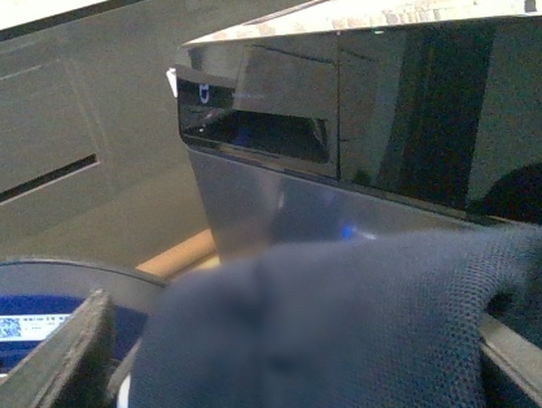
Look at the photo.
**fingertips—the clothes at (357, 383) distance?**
2.5 cm.

